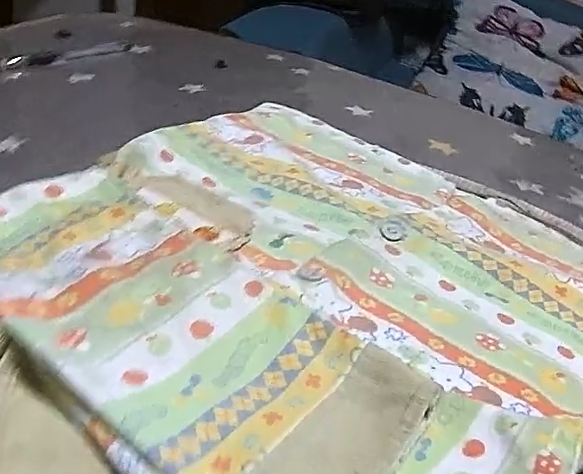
<question>Relative to the camera, is the point at <278, 229> farther off than the point at <573, 150>?</question>
<answer>No</answer>
<question>How far does the point at <19, 321> lie from the point of view of this shot? Report lengths in m. Leave out the unit.</question>
<answer>0.220</answer>
<question>I'm wondering how far the point at <561, 457> is from the point at <19, 321>. Report lengths in m. Leave out the unit.</question>
<answer>0.198</answer>
<question>how far is it the point at <379, 163> to the point at <64, 35>
Report lengths in m. Leave out the unit.</question>
<answer>0.428</answer>
<question>Please report the distance between the lens and the point at <496, 419>. Report lengths in m. Leave out the unit.</question>
<answer>0.229</answer>
<question>Distance of the point at <561, 457> from the lens? Report lengths in m. Leave out the unit.</question>
<answer>0.210</answer>
<question>Depth estimate for the point at <379, 163>, please. Report lengths in m. Leave out the unit.</question>
<answer>0.449</answer>
